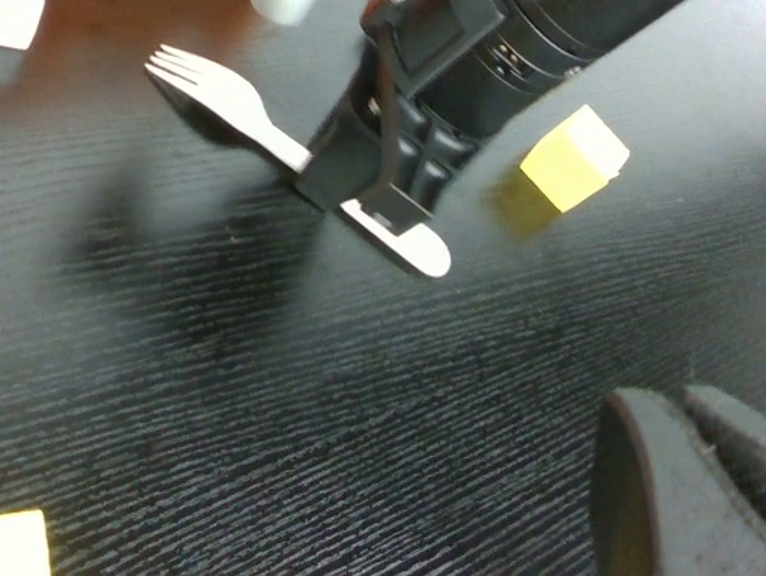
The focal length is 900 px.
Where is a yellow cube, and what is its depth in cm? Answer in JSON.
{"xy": [579, 155], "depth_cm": 48.2}
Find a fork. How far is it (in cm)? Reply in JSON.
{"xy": [205, 80], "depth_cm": 41.7}
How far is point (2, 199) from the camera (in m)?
0.340
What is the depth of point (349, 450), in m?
0.360
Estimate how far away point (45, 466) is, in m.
0.299
